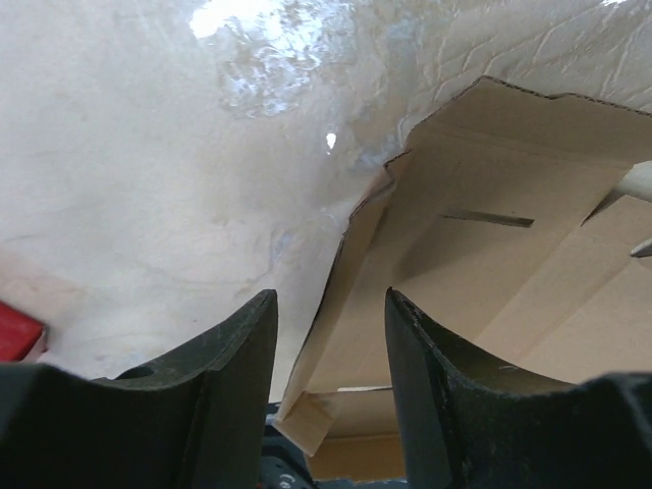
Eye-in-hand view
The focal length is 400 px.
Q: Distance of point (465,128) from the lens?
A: 122 mm.
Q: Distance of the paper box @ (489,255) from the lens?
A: 161 mm.
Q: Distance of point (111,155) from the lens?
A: 183 mm.
